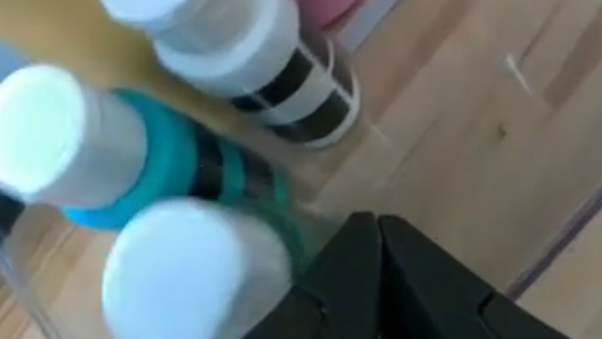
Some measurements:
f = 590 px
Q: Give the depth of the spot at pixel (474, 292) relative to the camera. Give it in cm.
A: 7.4
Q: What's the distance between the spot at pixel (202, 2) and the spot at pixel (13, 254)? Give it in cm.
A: 17.4
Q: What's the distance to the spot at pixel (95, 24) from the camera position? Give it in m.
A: 0.133
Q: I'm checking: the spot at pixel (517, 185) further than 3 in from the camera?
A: yes
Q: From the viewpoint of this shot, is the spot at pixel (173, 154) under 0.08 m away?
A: no
